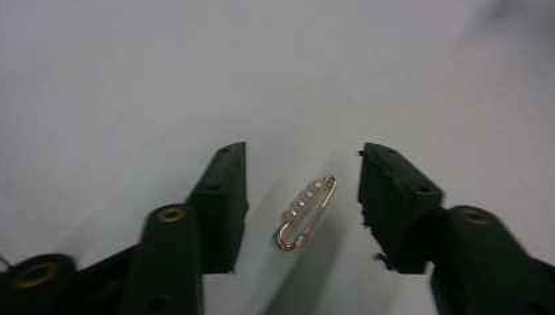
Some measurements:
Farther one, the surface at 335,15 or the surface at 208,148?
Comparing the surface at 335,15 with the surface at 208,148, the object at greater depth is the surface at 335,15.
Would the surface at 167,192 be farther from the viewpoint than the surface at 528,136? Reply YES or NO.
NO
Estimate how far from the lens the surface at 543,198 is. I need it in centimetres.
The photo places the surface at 543,198 at a depth of 13.3 cm.
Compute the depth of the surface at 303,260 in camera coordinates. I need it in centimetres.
The range from the camera to the surface at 303,260 is 11.2 cm.
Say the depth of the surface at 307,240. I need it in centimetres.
The range from the camera to the surface at 307,240 is 11.7 cm.
